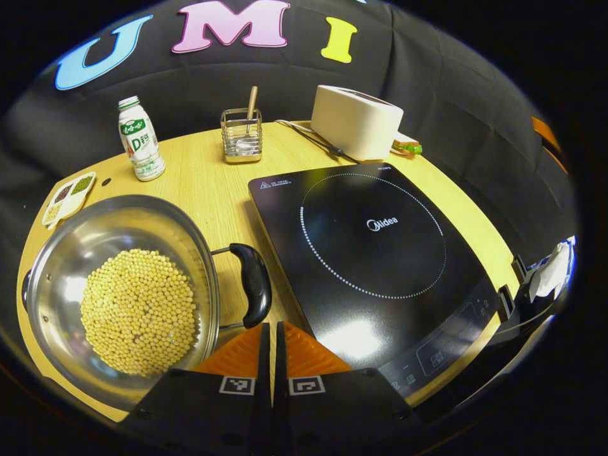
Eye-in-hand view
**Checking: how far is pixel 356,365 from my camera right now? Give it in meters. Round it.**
0.12 m.

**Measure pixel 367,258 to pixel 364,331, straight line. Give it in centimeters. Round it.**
The distance is about 8 cm.

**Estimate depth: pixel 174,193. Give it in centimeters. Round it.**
29 cm, roughly.

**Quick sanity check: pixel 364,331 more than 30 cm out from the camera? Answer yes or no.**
no

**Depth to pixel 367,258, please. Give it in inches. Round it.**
Maybe 8 in.

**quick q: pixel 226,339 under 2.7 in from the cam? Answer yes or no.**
no

